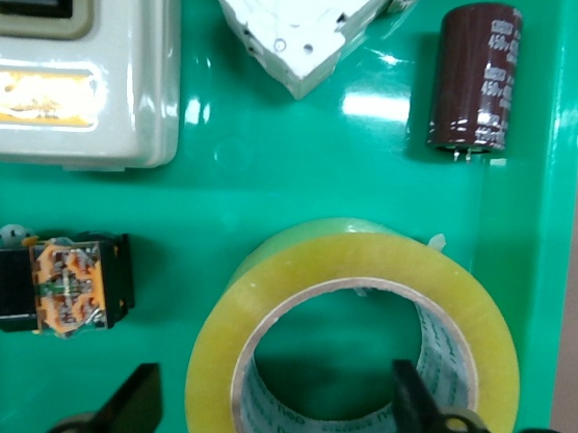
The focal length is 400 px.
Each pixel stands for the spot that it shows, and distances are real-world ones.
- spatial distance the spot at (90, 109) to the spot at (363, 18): 10 centimeters
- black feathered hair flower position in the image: Not found
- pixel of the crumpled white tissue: No crumpled white tissue visible
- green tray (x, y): (311, 163)
